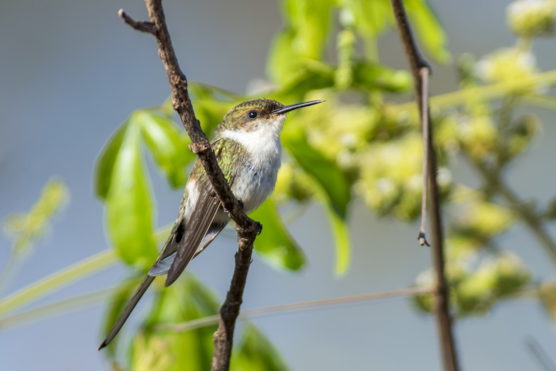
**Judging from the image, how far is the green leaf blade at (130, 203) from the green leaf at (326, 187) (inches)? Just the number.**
2.5

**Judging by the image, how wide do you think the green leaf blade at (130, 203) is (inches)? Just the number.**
0.6

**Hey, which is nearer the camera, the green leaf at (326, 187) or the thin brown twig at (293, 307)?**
thin brown twig

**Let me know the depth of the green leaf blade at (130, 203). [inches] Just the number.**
11.2

